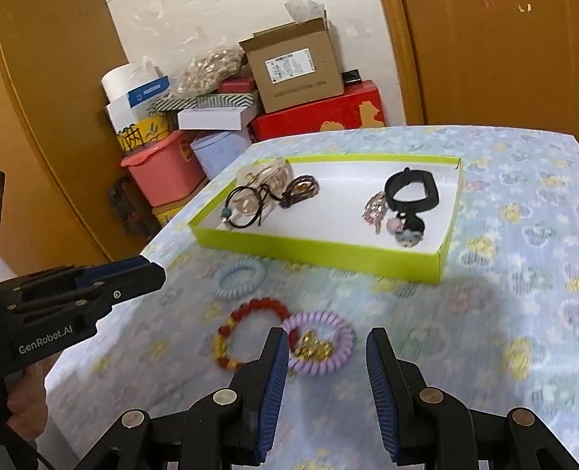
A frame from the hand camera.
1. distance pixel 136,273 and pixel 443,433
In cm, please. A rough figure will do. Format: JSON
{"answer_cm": 19}
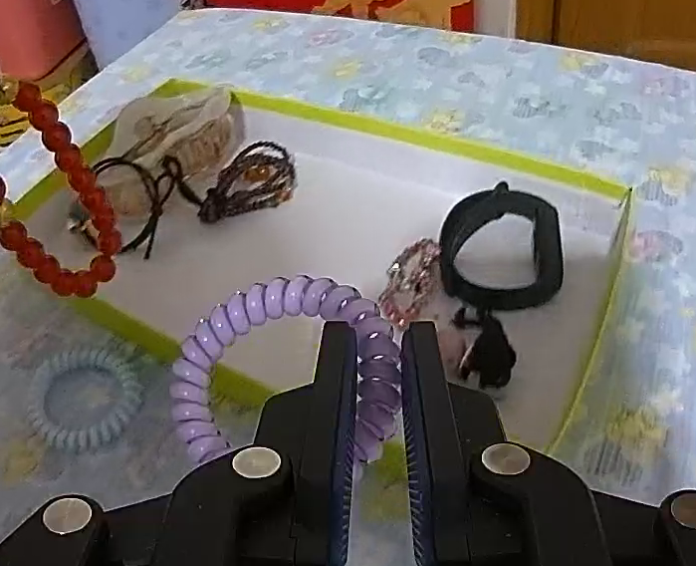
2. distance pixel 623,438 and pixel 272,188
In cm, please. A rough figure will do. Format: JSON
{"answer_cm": 21}
